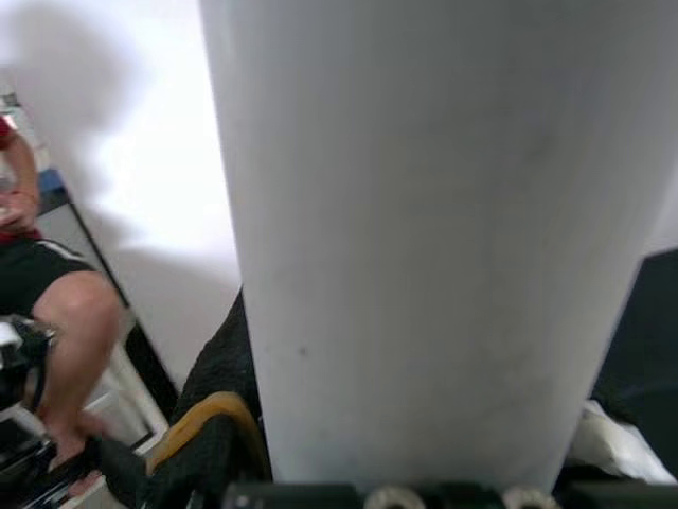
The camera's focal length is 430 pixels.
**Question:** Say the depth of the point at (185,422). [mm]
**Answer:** 66

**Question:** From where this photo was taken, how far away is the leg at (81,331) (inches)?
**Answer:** 32.5

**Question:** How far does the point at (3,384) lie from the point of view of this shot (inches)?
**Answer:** 8.7

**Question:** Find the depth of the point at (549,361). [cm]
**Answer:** 5.7

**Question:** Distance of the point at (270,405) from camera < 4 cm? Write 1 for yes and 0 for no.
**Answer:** 0

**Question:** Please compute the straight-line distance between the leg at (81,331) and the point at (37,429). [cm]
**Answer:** 68.1

